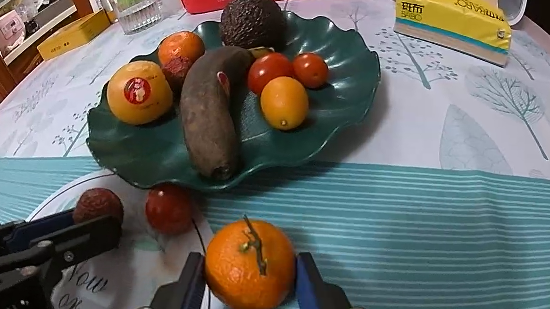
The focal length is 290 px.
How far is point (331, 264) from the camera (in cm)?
13.1
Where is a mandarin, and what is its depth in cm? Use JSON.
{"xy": [248, 262], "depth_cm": 10.8}
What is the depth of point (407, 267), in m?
0.121
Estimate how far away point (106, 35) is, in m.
0.495
